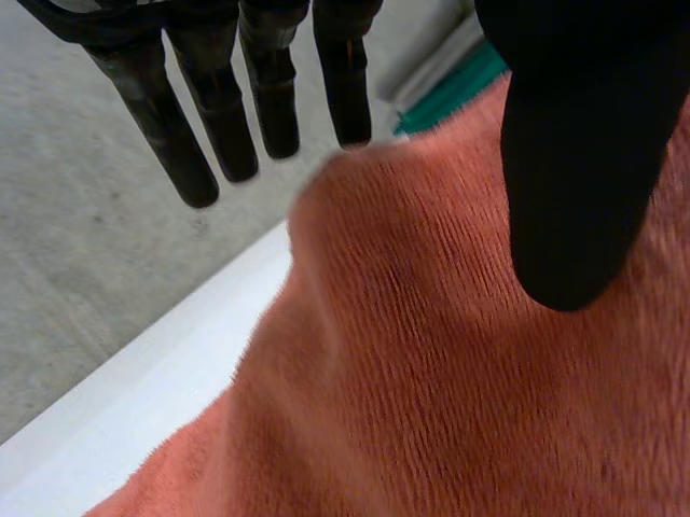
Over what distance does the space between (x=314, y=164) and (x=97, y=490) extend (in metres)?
0.649

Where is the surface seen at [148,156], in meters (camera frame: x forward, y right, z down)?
(0.595, -0.279, -0.149)

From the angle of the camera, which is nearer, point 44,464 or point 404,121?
point 44,464

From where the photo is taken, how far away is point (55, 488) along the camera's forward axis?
28.5 centimetres

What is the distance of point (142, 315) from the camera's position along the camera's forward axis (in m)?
0.570

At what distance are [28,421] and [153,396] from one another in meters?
0.260

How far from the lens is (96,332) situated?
0.530 meters

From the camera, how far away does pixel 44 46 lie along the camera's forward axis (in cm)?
52.4

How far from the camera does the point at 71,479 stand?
0.930 ft

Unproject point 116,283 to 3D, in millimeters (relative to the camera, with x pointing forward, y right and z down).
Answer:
(552, -300, 28)

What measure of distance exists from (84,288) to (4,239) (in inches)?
3.84

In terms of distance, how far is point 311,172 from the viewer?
2.616ft

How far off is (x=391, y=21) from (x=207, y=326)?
3.003 feet

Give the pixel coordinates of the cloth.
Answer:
(431, 409)

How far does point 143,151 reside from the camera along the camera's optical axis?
591 millimetres

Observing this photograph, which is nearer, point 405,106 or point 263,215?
point 405,106

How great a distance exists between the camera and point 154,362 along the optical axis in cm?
41.3

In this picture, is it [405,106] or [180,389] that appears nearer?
[180,389]
